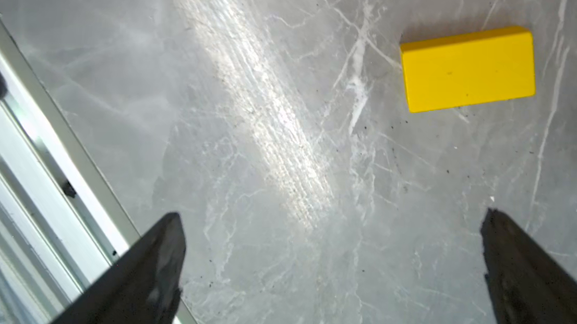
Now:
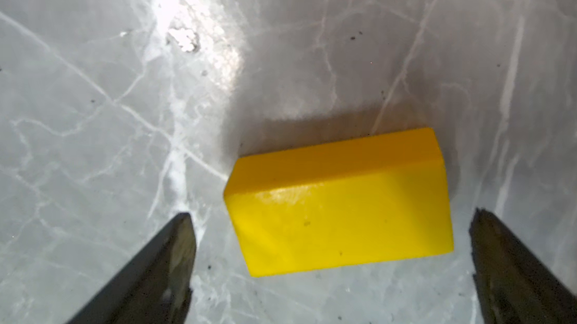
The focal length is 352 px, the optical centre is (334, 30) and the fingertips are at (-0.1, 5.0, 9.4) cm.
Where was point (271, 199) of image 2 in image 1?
[430, 55]
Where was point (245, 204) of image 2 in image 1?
[414, 59]
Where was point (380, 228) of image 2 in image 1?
[493, 76]
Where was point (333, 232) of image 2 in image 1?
[464, 79]
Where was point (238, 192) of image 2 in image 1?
[410, 51]
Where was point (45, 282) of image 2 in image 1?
[251, 138]
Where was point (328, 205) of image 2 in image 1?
[463, 60]
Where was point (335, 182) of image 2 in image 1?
[469, 44]
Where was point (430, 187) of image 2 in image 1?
[523, 49]
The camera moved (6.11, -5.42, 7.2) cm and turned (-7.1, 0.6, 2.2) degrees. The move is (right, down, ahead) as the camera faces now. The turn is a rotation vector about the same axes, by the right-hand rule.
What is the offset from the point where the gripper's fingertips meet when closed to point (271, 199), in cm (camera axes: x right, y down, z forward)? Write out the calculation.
Same point in image 1: (430, 55)
Lens distortion: small
Without the rotation = (430, 55) rotated by (7.1, -0.6, -2.2) degrees = (426, 8)
Parallax in y = 8 - 199 = -191 px
Pixels from centre = 8 - 30 = -22 px
Depth = (focal length * move down - pixels from centre * move ahead) / parallax = (352 * (-5.42) - (-22) * 7.2) / (-191) = (-1907.84 - (-158.4)) / (-191) = -1749.44 / (-191) = 9.2 cm
Right of the camera ≈ -1.6 cm
Down from the camera ≈ 4.1 cm
From the fingertips = (right, down, depth) - fingertips = (-1.6, 4.1, 9.2) - (-0.1, 5.0, 9.4) = (-1.5, -0.9, -0.2) cm
Is that point where the fingertips would close? yes
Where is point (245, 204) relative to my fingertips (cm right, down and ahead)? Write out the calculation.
Same point in image 1: (414, 59)
Lens distortion: small
Without the rotation = (414, 59) rotated by (7.1, -0.6, -2.2) degrees = (410, 12)
Parallax in y = 12 - 204 = -192 px
Pixels from centre = 12 - 30 = -18 px
Depth = (focal length * move down - pixels from centre * move ahead) / parallax = (352 * (-5.42) - (-18) * 7.2) / (-192) = (-1907.84 - (-129.6)) / (-192) = -1778.24 / (-192) = 9.3 cm
Right of the camera ≈ -2.3 cm
Down from the camera ≈ 4.3 cm
From the fingertips = (right, down, depth) - fingertips = (-2.3, 4.3, 9.3) - (-0.1, 5.0, 9.4) = (-2.2, -0.7, -0.1) cm
Is that point where the fingertips would close? maybe
